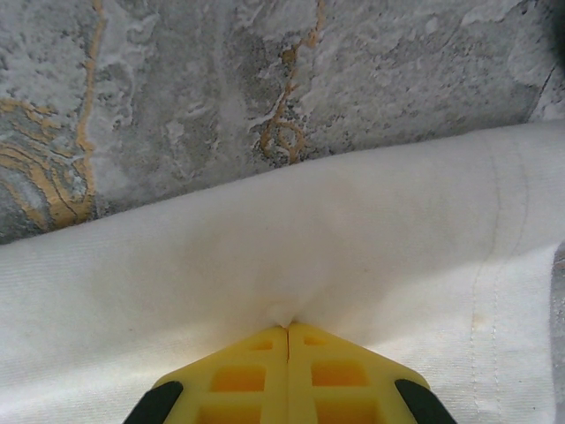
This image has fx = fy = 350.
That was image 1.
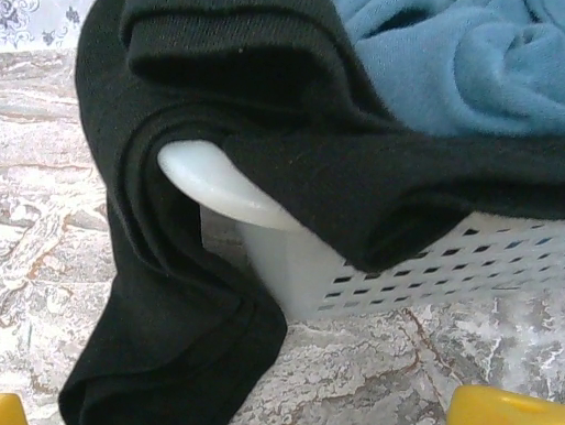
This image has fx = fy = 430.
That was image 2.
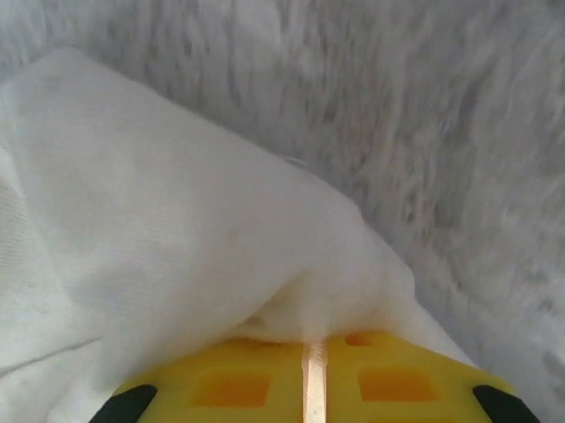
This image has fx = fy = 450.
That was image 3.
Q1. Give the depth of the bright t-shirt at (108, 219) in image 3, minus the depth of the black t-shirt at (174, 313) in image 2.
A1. -91 mm

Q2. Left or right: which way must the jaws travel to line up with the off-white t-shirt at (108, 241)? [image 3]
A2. Left

